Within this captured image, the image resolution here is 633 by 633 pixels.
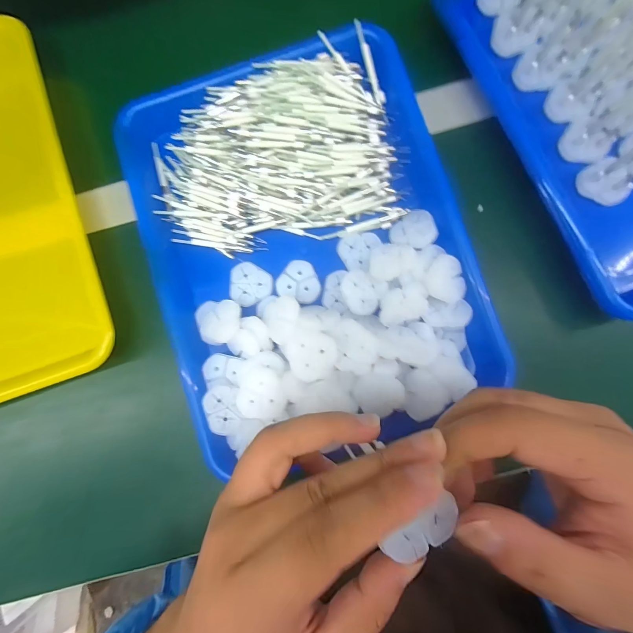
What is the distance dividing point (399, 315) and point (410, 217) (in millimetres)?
88

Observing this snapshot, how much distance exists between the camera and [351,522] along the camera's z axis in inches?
4.35

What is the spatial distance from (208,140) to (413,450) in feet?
0.91

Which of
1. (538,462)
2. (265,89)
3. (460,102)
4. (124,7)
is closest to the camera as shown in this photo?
(538,462)

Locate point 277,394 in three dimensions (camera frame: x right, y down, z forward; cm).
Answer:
(-2.9, 5.8, 22.9)

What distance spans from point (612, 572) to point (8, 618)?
83.7cm

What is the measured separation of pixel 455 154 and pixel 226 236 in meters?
0.23

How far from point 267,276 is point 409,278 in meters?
0.12

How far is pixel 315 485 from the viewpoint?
0.437 feet

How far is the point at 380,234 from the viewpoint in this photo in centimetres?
27.1

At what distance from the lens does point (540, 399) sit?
0.487ft

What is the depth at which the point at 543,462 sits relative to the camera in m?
0.12

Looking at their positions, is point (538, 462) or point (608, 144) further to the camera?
point (608, 144)

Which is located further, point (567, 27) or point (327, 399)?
point (567, 27)

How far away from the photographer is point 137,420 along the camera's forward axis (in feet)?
1.02

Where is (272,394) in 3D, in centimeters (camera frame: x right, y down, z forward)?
(-3.2, 5.8, 23.0)

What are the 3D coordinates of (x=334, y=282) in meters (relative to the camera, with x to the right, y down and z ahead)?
(0.015, -0.029, 0.262)

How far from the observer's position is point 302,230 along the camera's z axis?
0.27 meters

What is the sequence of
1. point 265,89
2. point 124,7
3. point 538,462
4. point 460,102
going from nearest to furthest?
point 538,462, point 265,89, point 460,102, point 124,7

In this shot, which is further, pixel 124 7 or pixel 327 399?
pixel 124 7

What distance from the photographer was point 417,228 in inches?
10.07

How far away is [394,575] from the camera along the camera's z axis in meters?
0.13

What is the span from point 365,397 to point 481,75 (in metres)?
0.27
